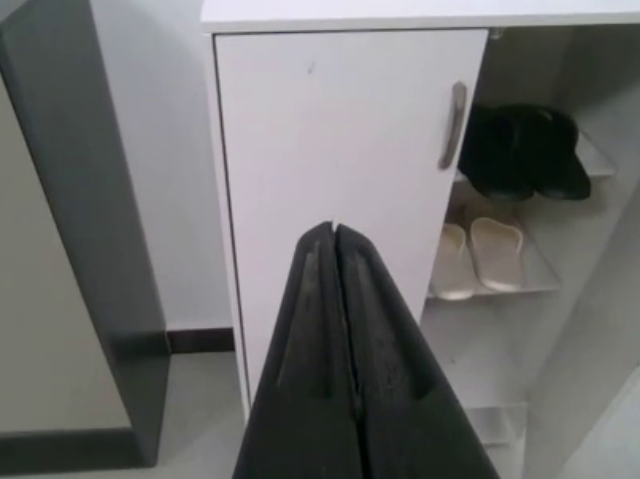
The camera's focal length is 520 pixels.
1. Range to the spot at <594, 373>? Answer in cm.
Somewhere near 68.5 centimeters.
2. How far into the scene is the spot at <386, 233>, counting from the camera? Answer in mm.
Estimated at 596 millimeters.
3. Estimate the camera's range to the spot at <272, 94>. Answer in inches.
Its depth is about 18.7 inches.
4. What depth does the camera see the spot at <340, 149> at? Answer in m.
0.521 meters from the camera.
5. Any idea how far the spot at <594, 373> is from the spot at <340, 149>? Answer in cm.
Roughly 45.9 centimeters in a straight line.
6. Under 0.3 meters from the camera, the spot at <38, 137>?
no
